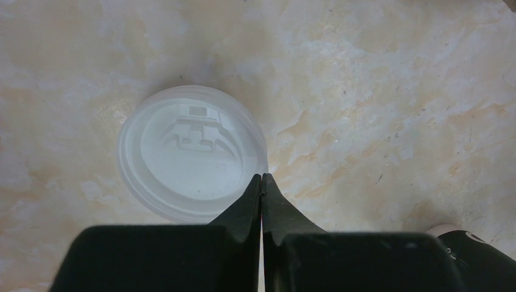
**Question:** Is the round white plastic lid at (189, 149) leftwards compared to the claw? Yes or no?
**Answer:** yes

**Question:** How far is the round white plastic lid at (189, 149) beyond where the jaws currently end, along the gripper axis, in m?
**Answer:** 0.034

